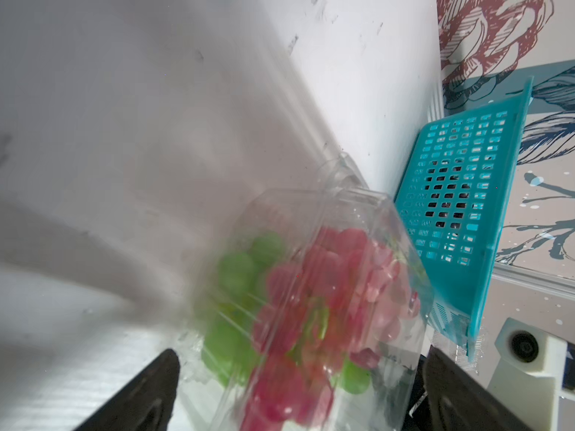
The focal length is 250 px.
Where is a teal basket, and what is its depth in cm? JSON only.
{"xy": [453, 193], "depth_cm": 25.3}
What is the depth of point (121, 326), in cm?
9.9
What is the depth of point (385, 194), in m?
0.282
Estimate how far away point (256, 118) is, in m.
0.130
